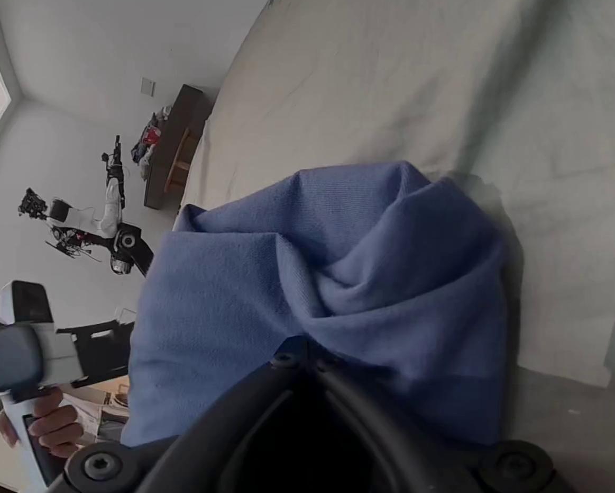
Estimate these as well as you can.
1. Does pixel (170,290) fall at a range of less than 0.2 m from the camera? Yes or no?
Yes.
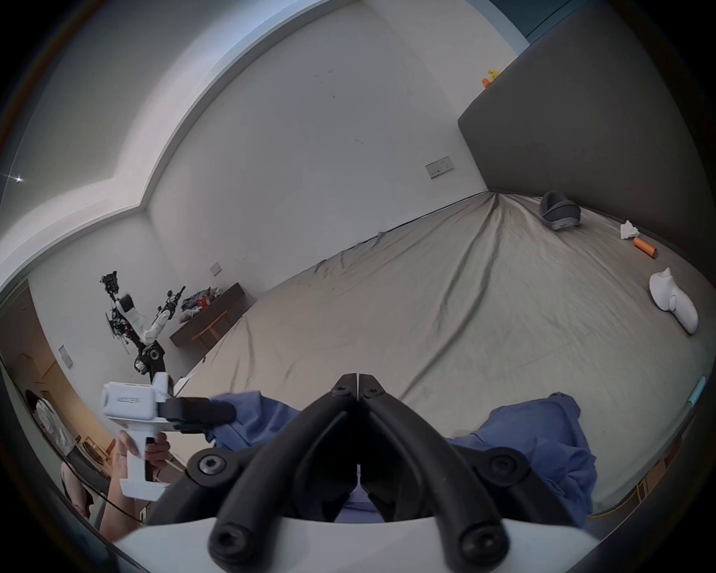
2. Does pixel (503,154) fall at a range of less than 0.4 m from the camera? Yes or no?
No.
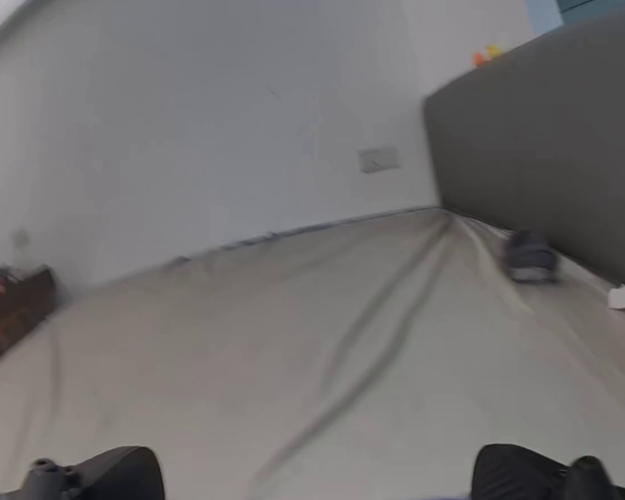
3. Does pixel (302,228) fall at a range of less than 2 m from the camera? Yes or no?
Yes.
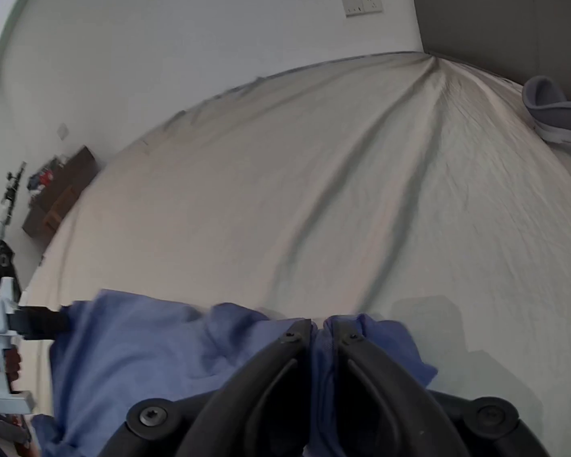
4. Does pixel (382,284) fall at a range of less than 0.36 m from the camera? Yes or no?
Yes.
